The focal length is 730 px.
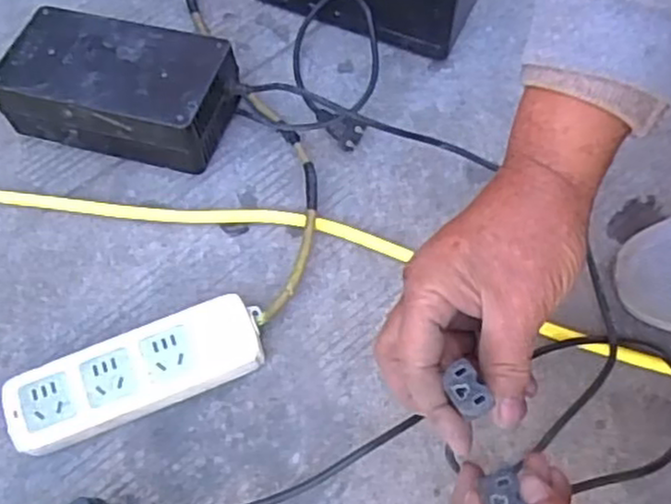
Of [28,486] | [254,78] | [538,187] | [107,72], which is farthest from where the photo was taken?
[254,78]

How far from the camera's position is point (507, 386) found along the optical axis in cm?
32.4

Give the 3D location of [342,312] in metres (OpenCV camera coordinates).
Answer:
(0.005, 0.043, 0.516)

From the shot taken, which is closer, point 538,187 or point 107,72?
point 538,187

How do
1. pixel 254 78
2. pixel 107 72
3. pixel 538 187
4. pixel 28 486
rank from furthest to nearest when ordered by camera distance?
pixel 254 78, pixel 107 72, pixel 28 486, pixel 538 187

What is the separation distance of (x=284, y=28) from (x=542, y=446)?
39.2cm

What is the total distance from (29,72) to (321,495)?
36.5 centimetres

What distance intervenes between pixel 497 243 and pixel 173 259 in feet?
0.95

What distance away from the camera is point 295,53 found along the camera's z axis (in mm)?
609

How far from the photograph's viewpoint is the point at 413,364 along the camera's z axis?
327 mm

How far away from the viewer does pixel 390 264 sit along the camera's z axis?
0.53 metres

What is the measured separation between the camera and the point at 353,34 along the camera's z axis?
24.04 inches

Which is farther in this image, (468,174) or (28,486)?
(468,174)

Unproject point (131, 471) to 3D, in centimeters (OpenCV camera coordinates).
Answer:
(-13.5, 14.5, 47.6)

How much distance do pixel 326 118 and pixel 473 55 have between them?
0.473 feet

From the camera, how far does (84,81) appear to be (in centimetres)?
52.6

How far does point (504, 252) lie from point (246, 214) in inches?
10.48

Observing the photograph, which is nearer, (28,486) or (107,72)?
(28,486)

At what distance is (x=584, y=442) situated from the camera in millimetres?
474

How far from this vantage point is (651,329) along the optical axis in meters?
0.51

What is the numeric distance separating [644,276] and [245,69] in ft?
1.13

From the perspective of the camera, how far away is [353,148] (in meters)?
0.56

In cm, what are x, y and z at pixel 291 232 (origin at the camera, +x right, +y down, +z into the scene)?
(-3.3, -1.5, 54.1)
